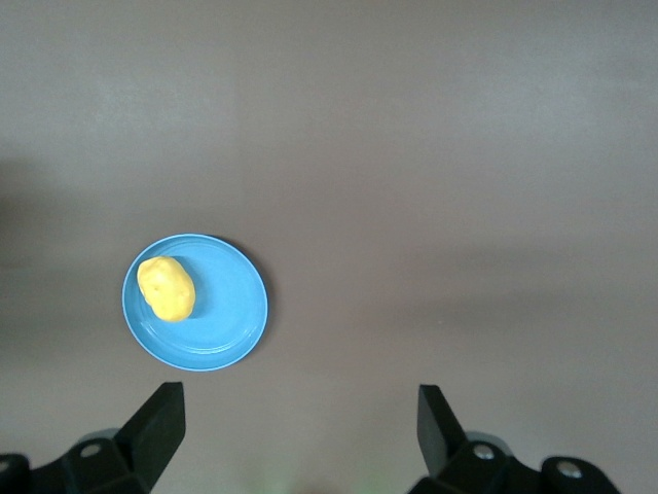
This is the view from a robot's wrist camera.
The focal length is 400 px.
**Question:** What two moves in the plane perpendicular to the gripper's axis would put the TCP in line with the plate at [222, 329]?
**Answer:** Left by 0.142 m / down by 0.103 m.

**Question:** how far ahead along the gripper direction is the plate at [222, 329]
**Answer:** ~0.399 m.

